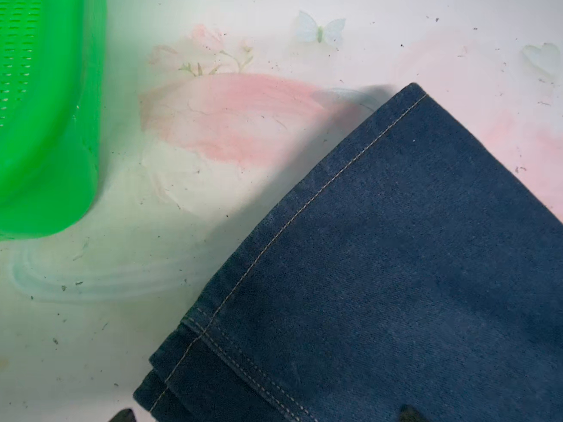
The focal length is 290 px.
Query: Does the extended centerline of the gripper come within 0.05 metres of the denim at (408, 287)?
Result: Nope
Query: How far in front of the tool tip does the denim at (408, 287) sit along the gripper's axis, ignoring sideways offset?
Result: Something like 0.072 metres.
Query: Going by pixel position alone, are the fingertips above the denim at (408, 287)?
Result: Nope.
